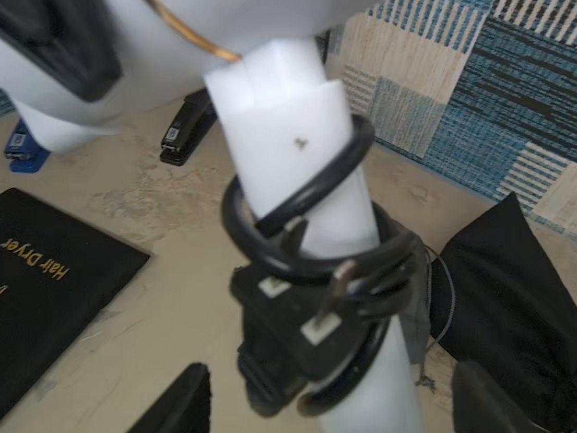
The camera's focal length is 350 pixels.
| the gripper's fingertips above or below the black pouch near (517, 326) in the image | below |
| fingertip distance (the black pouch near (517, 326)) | 37 centimetres |
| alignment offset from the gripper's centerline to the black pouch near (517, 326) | 20 centimetres to the right and 22 centimetres down |
